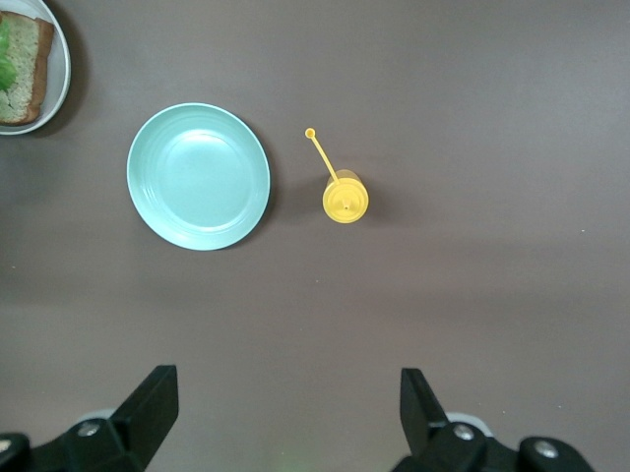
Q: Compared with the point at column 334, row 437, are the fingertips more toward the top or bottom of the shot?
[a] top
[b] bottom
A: a
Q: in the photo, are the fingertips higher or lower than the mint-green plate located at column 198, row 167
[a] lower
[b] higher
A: a
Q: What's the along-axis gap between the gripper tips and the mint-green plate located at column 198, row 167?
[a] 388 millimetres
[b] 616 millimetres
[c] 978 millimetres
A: a
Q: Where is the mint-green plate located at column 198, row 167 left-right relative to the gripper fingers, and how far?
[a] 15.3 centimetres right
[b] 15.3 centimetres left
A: b
